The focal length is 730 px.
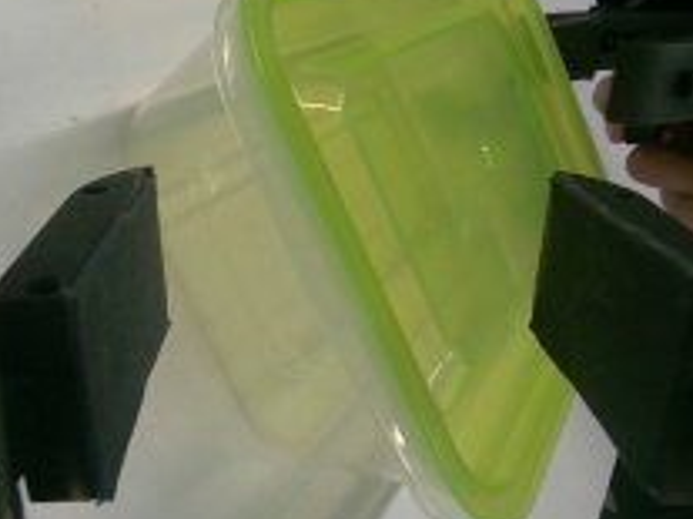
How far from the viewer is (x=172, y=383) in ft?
0.455

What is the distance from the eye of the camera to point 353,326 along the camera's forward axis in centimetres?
11.1

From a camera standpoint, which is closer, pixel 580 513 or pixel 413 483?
pixel 413 483

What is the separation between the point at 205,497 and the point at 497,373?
6.2 cm

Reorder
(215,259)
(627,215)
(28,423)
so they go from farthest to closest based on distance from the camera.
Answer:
(215,259)
(627,215)
(28,423)

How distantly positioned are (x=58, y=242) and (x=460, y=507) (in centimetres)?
7.6

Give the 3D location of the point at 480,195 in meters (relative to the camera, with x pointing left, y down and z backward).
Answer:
(-0.030, -0.015, -0.168)

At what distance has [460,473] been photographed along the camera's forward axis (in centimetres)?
12.0

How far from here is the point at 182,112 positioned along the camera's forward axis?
144 mm

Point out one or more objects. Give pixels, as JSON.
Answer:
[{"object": "green lid", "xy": [413, 195]}]

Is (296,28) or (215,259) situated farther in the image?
(215,259)

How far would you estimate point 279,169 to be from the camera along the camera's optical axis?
10.5 centimetres

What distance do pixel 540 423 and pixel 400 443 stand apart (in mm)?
44

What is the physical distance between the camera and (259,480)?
5.96 inches

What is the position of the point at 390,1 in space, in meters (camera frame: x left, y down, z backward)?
(-0.009, -0.055, -0.154)

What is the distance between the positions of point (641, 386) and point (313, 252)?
4.7 centimetres

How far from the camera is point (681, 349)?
0.273 ft

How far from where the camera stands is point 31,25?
133 mm
